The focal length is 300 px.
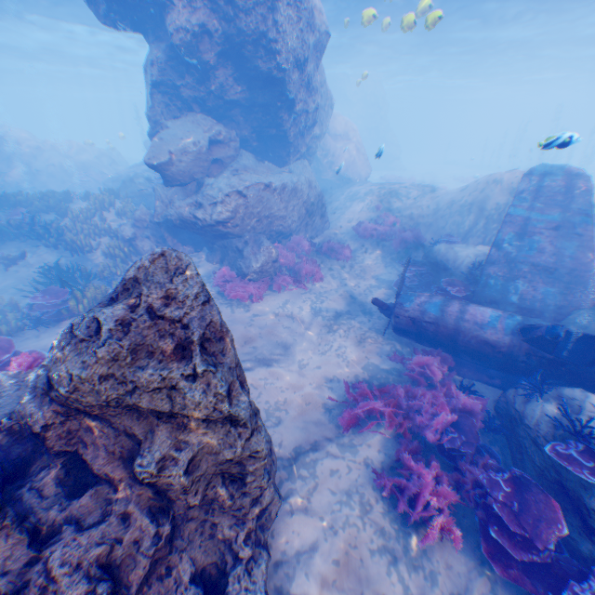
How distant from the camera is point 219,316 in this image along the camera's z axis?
3605 mm

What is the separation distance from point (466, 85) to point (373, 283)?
62.4 m

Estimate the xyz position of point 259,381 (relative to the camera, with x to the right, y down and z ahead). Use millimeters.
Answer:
(-930, 2078, 7348)

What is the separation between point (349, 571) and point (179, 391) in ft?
12.7

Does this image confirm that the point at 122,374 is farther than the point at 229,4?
No

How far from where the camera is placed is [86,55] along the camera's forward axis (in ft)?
110

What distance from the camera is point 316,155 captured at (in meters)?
20.9

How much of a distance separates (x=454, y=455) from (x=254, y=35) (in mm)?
13528

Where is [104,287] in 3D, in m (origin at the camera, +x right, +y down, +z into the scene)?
(-6.41, -0.32, 9.88)

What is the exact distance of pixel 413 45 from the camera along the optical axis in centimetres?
2962

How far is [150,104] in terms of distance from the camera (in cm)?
1210

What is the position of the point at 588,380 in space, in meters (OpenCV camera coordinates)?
(6.01, 1.72, 6.13)

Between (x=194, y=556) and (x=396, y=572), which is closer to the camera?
(x=194, y=556)

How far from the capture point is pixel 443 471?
5484 mm

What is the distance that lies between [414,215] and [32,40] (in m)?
39.5

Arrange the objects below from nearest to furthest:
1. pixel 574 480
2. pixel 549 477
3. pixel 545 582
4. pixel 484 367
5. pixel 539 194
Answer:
1. pixel 545 582
2. pixel 574 480
3. pixel 549 477
4. pixel 484 367
5. pixel 539 194

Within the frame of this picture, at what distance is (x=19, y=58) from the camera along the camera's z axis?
34875 millimetres

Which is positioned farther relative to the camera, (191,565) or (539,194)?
(539,194)

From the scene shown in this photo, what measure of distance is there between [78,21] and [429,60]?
118 ft

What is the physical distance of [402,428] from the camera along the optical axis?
6.34 meters

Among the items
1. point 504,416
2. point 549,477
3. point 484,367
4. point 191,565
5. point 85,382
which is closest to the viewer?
point 85,382

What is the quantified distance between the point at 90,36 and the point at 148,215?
92.1 feet

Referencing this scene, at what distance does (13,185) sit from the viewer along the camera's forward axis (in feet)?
71.3
